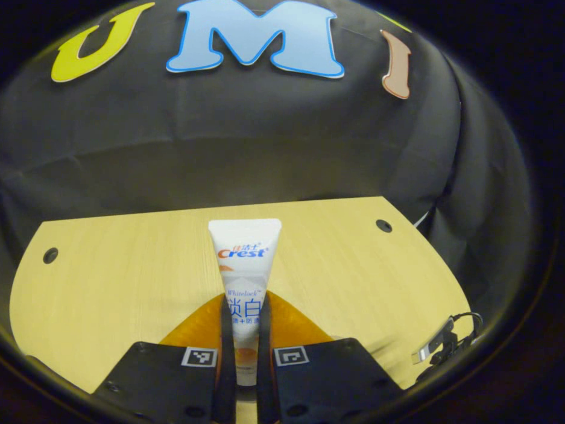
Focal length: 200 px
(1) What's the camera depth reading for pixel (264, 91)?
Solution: roughly 35.0 centimetres
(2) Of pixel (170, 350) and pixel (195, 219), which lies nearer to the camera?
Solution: pixel (170, 350)
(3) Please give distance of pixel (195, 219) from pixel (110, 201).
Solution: roughly 26.8 centimetres
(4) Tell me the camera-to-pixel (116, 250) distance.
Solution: roughly 29.4 centimetres
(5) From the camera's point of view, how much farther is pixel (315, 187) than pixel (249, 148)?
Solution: roughly 13.1 centimetres
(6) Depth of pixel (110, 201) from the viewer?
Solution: roughly 37.3 centimetres
